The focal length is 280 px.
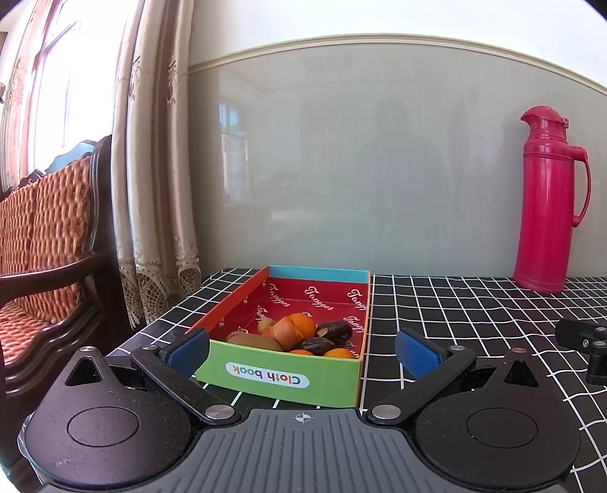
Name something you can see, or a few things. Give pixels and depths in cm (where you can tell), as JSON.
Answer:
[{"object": "fruits", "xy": [300, 336], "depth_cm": 28.5}, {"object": "paper box", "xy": [288, 376], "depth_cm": 22.9}, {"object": "curtain", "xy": [152, 171], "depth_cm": 56.6}, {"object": "wooden chair", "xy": [46, 235]}, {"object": "worktop", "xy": [455, 322], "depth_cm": 36.9}]

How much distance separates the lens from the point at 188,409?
6.0cm

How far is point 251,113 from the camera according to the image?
603mm

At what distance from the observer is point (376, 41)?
48.4 cm

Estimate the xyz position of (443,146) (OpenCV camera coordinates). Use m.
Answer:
(0.300, -0.247, 0.521)

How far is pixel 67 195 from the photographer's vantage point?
62.0 centimetres

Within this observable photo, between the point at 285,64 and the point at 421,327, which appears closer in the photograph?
the point at 421,327

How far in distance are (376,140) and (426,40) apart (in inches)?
11.46

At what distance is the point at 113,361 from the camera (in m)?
0.080

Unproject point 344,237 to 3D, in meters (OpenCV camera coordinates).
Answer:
(0.091, -0.053, 0.626)

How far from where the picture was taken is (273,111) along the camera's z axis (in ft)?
1.934

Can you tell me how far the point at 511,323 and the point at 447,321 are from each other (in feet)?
0.360

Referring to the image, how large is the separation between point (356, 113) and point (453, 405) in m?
0.612

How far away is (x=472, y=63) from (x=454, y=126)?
17.8 centimetres

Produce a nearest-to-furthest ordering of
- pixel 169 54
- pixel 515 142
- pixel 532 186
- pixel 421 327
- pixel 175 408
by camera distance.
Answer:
pixel 175 408
pixel 421 327
pixel 532 186
pixel 515 142
pixel 169 54

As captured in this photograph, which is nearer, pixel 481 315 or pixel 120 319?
pixel 481 315

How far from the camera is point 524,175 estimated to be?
440 mm

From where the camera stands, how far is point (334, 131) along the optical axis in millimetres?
572
